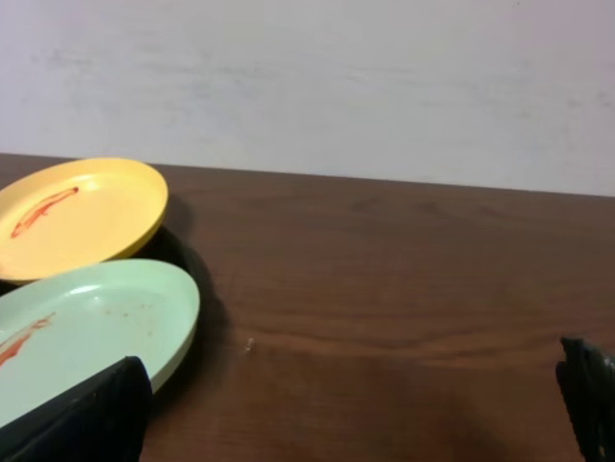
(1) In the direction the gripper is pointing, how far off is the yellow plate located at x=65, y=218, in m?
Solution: 0.316 m
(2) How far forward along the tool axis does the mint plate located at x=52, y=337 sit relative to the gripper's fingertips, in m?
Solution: 0.171 m
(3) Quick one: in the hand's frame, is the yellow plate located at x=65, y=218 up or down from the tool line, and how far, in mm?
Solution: down by 93 mm
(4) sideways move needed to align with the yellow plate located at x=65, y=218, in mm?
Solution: left by 286 mm
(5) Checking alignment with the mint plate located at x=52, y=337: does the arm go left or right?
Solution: left
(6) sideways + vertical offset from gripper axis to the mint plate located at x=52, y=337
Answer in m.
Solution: left by 0.215 m, down by 0.127 m
